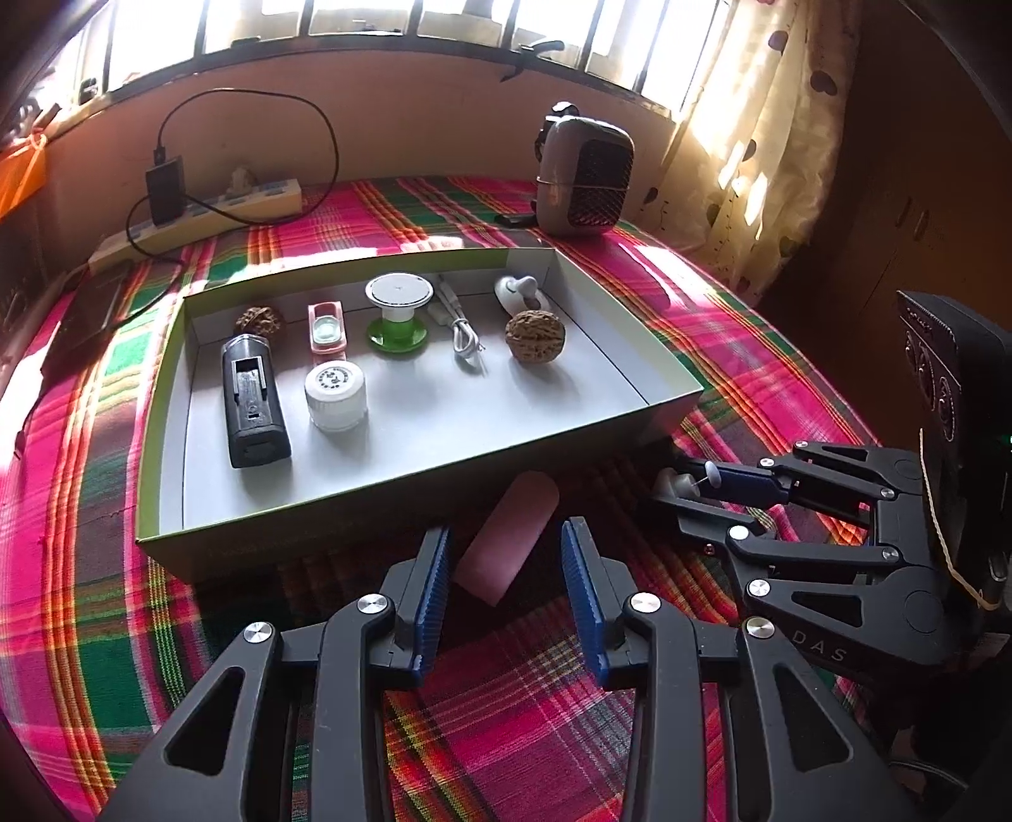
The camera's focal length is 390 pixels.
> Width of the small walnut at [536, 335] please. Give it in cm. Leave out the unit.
3.1
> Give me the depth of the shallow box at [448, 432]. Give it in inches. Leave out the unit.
6.8
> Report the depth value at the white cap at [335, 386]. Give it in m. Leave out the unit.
0.151
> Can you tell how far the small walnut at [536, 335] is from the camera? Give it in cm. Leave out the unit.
19.7
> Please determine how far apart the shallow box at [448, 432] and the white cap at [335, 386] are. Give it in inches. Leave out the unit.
2.1
